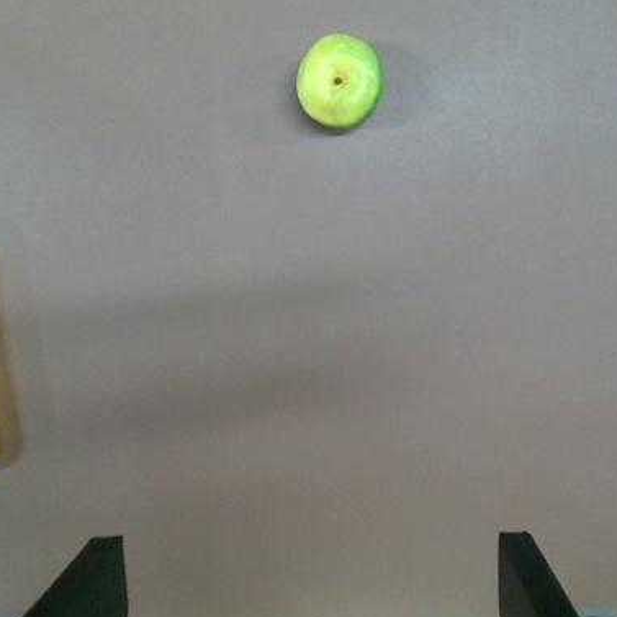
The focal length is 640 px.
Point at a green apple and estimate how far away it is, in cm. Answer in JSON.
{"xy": [341, 74], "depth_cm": 54.5}
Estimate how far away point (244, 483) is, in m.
0.694
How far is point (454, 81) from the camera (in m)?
0.604
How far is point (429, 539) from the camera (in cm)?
70.4
